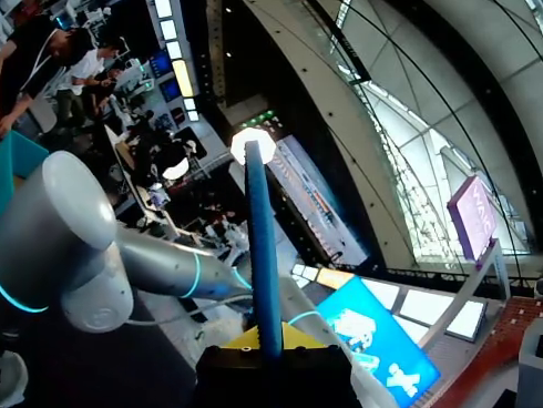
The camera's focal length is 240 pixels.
What's farther from the viewpoint: the point at column 235, row 204 or the point at column 167, row 393?
the point at column 235, row 204
How far away does the point at column 393, row 263 sit from the point where this was shot? (in m)
5.77 meters
What's the range from the camera to the point at column 423, row 243? (in m)
4.80 meters
If I drew a straight line from the point at column 167, row 393 to the point at column 235, row 204, how long would it be? (in m)
5.52 meters
